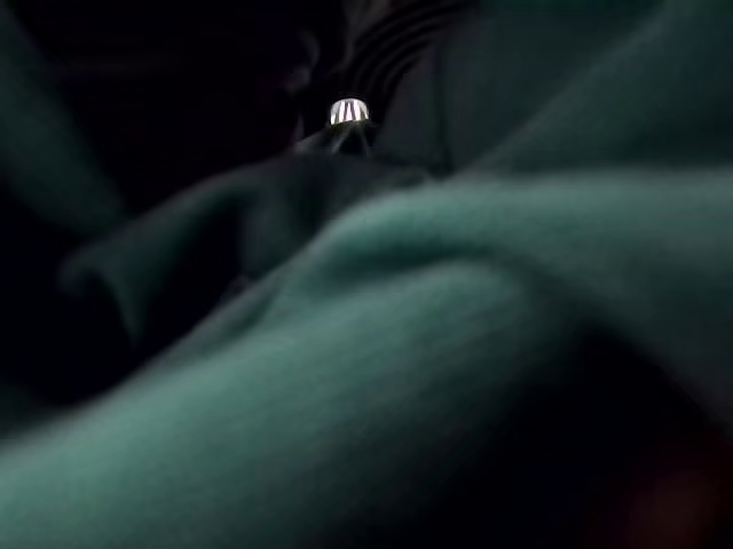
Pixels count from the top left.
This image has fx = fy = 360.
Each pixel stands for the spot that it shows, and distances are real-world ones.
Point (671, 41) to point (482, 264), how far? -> 4.2 cm
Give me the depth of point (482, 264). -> 3.8 cm
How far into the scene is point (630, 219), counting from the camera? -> 3.3 cm
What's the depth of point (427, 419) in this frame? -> 3.4 cm
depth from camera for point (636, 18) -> 5.2 cm
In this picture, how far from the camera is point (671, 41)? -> 4.6 cm
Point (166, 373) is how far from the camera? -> 3.8 cm
